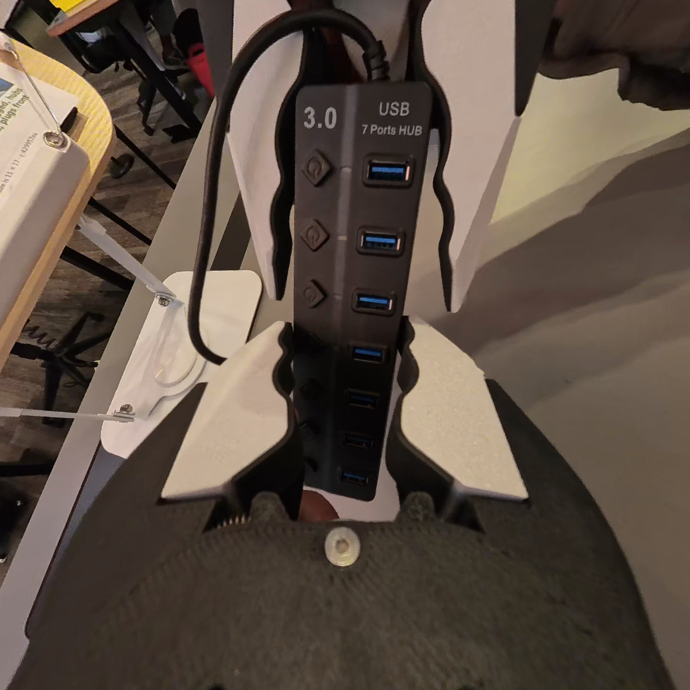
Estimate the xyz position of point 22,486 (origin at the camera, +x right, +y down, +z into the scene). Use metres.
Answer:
(-1.712, 0.752, 1.535)

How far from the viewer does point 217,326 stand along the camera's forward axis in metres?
0.32

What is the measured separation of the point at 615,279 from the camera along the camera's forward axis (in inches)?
8.26

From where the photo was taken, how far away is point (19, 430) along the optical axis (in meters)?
1.70

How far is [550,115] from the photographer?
0.27m

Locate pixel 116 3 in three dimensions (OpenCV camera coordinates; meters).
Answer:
(-1.172, -1.750, 1.483)

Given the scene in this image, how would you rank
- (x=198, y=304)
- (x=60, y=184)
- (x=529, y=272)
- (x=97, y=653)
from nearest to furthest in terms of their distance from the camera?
(x=97, y=653), (x=198, y=304), (x=60, y=184), (x=529, y=272)

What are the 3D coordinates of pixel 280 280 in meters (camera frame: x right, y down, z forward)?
(-0.029, -0.029, 0.129)

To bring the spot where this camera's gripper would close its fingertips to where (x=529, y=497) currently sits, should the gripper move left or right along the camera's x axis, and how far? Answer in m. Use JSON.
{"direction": "right", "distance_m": 0.038}

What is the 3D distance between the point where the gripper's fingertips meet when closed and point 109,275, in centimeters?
201.5

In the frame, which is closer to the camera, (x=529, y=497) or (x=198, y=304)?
(x=529, y=497)

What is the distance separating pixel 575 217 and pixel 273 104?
25.1 centimetres

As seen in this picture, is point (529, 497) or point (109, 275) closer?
point (529, 497)

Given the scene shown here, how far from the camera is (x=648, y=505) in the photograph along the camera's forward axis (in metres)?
0.17

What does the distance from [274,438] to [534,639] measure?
0.185 ft

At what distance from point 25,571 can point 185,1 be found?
133.65 inches

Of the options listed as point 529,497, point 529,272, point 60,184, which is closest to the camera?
point 529,497

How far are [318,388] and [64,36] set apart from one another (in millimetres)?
3257

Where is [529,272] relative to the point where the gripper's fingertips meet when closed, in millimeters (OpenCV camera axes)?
(147, -47, 89)

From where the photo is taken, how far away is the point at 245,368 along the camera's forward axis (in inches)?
3.72

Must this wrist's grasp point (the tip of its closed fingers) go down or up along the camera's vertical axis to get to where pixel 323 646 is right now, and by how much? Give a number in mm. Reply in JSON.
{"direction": "down", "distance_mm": 51}

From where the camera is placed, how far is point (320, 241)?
108 millimetres

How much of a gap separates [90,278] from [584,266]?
8.705 ft

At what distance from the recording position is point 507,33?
0.08 meters

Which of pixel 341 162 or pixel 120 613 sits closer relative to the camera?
pixel 120 613

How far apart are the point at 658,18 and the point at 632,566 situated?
0.28m

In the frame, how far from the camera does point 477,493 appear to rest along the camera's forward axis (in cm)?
6.1
